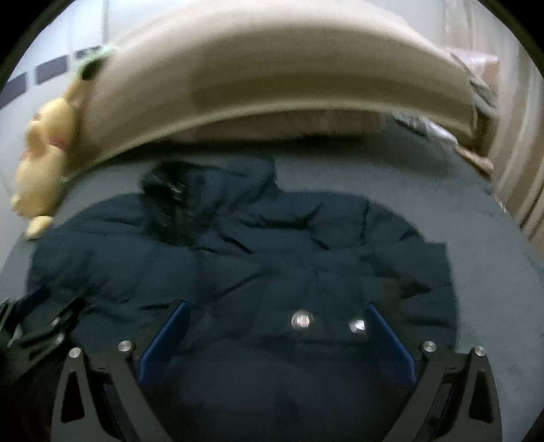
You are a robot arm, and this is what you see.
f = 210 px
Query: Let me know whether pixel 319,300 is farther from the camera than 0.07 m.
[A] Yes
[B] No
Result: A
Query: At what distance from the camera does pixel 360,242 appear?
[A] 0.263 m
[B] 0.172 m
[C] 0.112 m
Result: B
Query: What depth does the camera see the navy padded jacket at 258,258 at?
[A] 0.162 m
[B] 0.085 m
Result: A
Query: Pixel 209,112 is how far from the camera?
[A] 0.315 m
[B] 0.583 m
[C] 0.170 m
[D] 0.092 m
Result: A
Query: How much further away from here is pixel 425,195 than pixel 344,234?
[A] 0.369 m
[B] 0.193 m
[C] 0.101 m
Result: C
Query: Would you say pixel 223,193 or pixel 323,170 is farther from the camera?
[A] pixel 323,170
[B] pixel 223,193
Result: A
